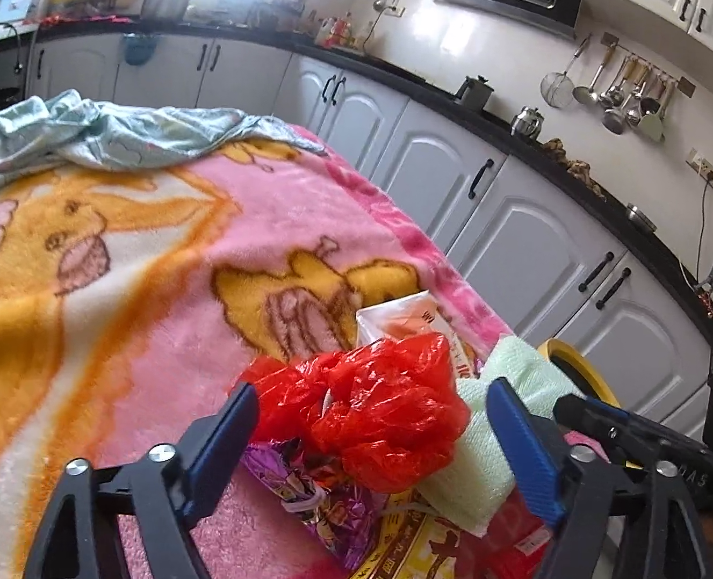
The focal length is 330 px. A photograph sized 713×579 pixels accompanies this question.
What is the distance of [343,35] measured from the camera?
5.009 feet

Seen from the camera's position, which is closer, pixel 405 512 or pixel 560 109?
pixel 405 512

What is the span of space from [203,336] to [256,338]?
0.119 feet

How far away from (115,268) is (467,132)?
35.94 inches

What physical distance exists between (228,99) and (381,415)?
167.3 centimetres

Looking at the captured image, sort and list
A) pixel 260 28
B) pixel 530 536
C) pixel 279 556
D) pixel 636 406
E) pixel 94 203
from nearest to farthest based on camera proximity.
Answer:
pixel 279 556 → pixel 530 536 → pixel 94 203 → pixel 636 406 → pixel 260 28

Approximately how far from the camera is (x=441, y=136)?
0.901 meters

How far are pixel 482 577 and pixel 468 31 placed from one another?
1.888 meters

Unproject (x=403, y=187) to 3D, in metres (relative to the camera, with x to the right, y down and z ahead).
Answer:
(0.153, -0.338, 1.048)

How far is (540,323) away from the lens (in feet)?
2.563

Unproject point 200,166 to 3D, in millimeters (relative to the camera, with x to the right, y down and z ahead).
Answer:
(-194, -153, 359)

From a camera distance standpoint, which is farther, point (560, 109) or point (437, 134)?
point (560, 109)

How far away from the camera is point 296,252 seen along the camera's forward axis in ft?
0.981

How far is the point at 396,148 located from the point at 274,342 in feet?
3.211

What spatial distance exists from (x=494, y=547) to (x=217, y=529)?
0.165 meters

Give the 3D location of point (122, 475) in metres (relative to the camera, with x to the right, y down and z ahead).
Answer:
(-0.062, 0.048, 0.061)

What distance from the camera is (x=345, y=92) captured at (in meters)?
1.154

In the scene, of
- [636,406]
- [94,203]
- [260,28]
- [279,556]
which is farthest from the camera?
[260,28]

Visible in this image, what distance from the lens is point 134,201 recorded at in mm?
265

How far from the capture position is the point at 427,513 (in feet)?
0.438

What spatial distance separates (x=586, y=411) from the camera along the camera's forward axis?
0.138 meters

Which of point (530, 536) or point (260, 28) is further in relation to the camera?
point (260, 28)

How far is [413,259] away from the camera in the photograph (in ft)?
1.187
